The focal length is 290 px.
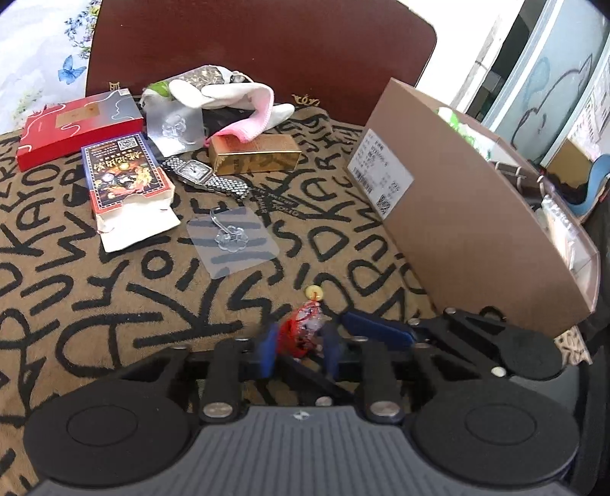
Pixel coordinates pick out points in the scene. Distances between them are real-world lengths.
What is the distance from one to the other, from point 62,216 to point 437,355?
0.25 m

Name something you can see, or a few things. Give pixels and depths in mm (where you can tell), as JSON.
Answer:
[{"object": "card pack", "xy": [124, 176], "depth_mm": 177}, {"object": "small red tassel charm", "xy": [301, 332], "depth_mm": 150}, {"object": "watch", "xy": [202, 177], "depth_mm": 223}, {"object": "cardboard box", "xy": [469, 229], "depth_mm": 185}, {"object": "clear hook sticker", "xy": [231, 240]}, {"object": "white-pink sock", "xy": [236, 103], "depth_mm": 242}]

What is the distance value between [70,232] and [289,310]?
6.62 inches

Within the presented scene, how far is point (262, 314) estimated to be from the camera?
0.17 meters

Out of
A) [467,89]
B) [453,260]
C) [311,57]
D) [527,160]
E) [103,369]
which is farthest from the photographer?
[527,160]

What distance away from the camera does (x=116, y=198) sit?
0.17 meters

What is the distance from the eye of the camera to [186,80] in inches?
9.23

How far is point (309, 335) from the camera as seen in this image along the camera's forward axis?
149 mm

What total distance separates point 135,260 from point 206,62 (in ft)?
0.89

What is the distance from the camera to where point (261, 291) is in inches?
7.16

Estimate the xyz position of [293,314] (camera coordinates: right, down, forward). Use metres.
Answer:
(-0.004, 0.035, 0.178)

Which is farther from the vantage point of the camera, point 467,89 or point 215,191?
point 467,89

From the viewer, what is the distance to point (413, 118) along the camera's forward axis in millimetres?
213

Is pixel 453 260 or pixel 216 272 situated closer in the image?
pixel 216 272

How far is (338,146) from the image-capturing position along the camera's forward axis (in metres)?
0.33

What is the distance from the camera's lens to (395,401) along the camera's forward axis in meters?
0.06

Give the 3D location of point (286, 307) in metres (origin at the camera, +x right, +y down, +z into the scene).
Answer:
(-0.009, 0.031, 0.180)

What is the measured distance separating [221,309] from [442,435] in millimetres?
142
